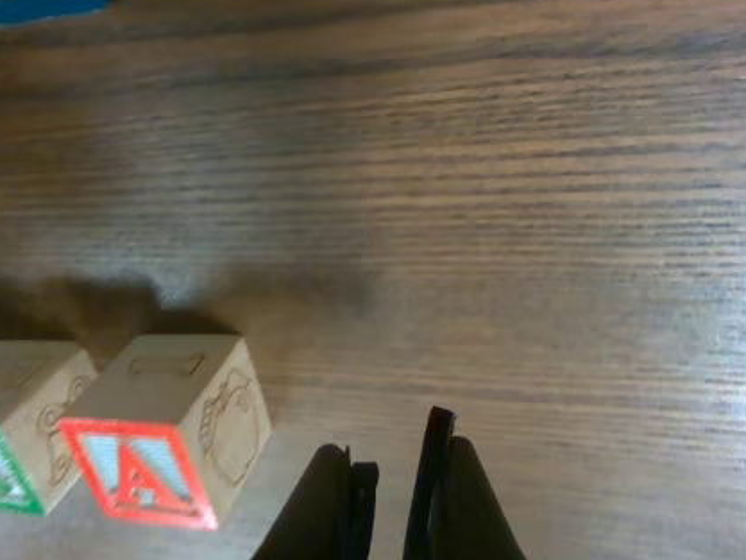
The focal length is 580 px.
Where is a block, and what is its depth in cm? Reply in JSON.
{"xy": [165, 426], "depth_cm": 11.1}
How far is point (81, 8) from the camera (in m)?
0.10
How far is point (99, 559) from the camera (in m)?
0.20
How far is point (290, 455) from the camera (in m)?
0.15
